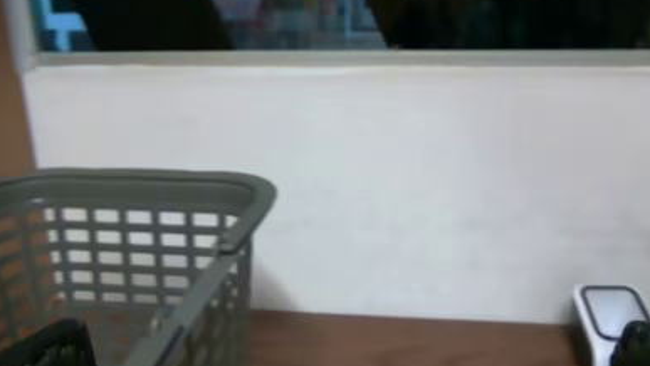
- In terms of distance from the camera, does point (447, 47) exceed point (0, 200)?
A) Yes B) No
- A
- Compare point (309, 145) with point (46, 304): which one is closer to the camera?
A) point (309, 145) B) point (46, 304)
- B
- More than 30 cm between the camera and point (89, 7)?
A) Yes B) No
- A
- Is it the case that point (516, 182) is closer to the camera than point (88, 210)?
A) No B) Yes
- A
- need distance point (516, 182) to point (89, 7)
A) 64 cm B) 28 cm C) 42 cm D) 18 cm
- A
